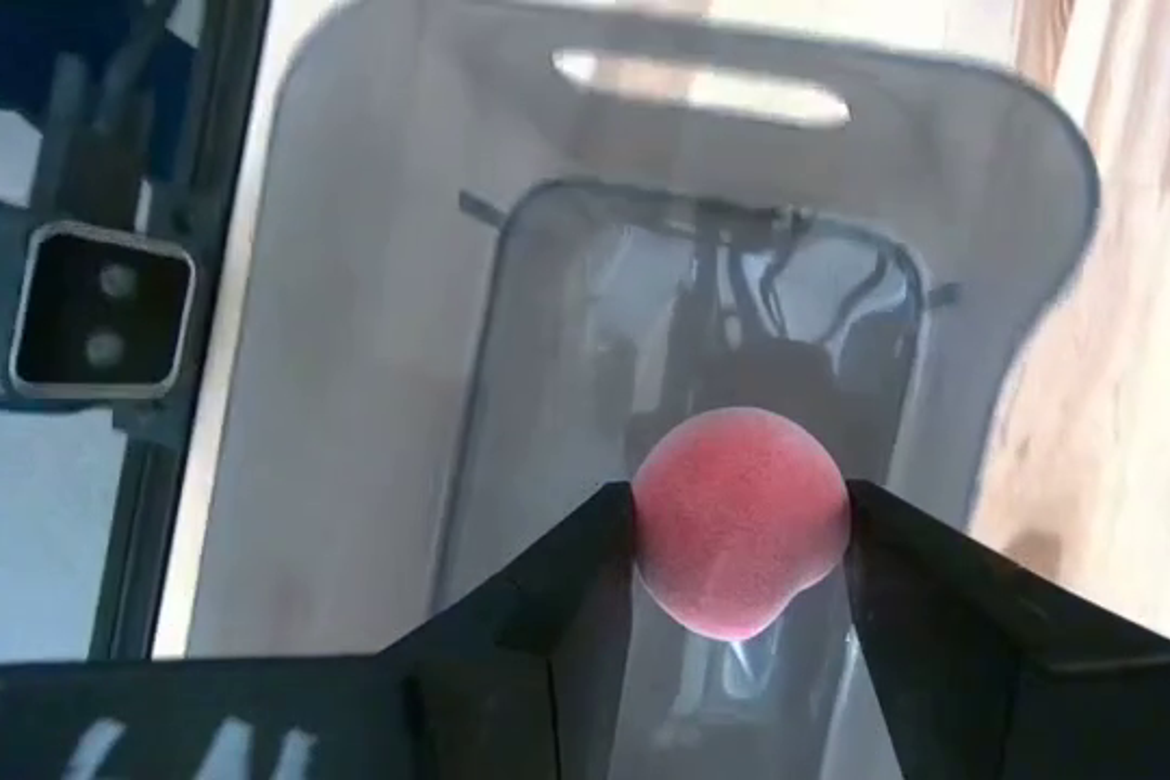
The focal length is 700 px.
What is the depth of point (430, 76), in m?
0.139
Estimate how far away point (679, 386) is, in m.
0.194
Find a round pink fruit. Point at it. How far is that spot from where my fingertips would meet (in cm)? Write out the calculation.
Where the fingertips would meet: pixel (749, 510), depth ≈ 10.9 cm
Round pink fruit: pixel (737, 521), depth ≈ 9.9 cm
Ahead = object depth - fingertip depth = 9.9 - 10.9 = -1.0 cm
Right of the fingertips ≈ -0.3 cm
Down from the fingertips ≈ 0.0 cm
Distance = sqrt(ahead^2 + right^2 + down^2) = sqrt((-1.0)^2 + (-0.3)^2 + 0.0^2) = 1.0 cm
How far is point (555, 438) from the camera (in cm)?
19.8
